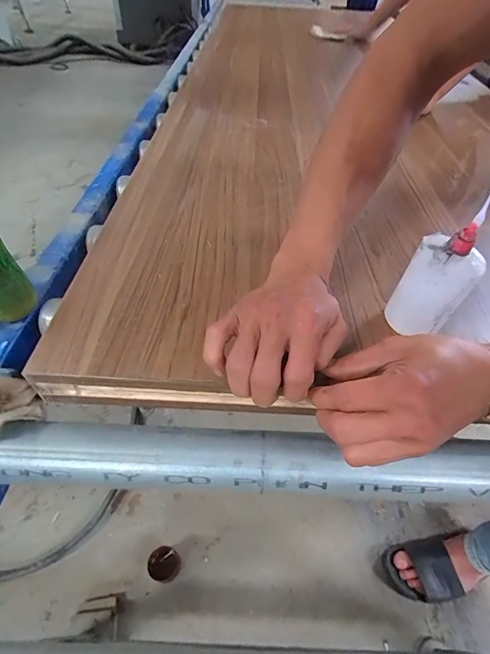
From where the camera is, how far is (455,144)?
704 millimetres

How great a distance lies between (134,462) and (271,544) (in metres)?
0.627

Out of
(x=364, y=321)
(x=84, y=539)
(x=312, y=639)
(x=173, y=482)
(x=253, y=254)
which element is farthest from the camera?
(x=84, y=539)

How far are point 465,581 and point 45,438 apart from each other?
85.5cm

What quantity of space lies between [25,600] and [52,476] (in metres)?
0.637

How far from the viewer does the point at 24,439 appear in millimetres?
317

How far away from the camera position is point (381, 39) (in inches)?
12.94

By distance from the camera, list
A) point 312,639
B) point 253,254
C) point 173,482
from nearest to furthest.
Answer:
point 173,482
point 253,254
point 312,639

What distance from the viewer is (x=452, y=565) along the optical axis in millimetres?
704

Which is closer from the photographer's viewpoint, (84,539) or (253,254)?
(253,254)

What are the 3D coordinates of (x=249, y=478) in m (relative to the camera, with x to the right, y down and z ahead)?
(0.005, 0.137, 0.305)

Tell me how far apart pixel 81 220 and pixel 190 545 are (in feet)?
2.284

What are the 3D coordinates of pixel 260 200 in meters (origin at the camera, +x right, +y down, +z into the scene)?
(0.023, -0.185, 0.508)

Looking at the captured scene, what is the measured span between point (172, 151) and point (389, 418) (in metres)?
0.563

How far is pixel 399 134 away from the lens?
0.331m

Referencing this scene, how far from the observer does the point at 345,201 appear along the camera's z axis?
13.05 inches

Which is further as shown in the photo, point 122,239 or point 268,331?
point 122,239

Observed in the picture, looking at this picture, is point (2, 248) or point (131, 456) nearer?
point (131, 456)

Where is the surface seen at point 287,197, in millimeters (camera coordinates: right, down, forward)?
(62, -187, 504)

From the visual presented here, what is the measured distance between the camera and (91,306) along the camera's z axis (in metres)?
0.350

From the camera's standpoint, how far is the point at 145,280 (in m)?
0.379

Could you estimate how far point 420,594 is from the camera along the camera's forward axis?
0.704 m

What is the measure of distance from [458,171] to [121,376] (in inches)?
24.73
